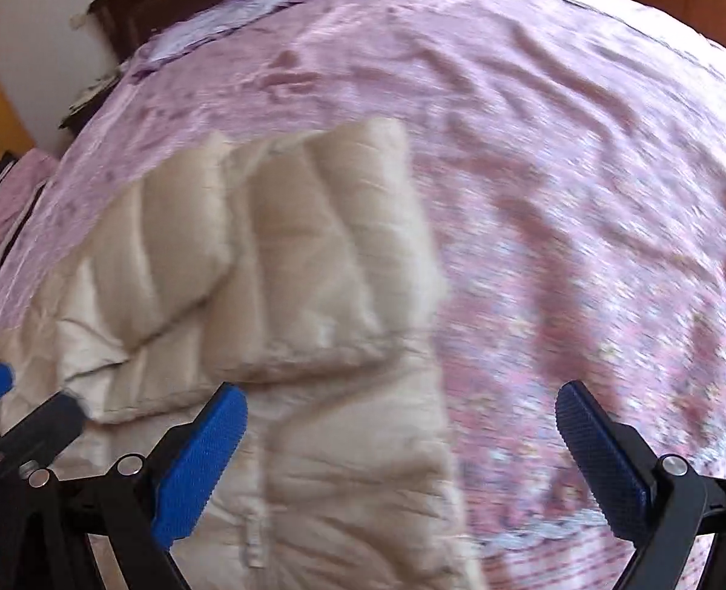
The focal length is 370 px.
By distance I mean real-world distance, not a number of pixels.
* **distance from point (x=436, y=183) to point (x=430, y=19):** 48.8cm.
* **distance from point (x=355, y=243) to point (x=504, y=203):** 10.7cm.
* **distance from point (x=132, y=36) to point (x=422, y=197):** 192.8cm.
